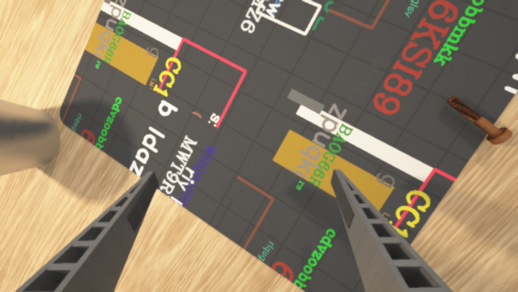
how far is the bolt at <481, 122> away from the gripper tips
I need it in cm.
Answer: 15.4 cm
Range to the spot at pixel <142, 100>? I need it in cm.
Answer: 20.6 cm
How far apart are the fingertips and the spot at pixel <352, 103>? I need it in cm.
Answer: 9.9 cm
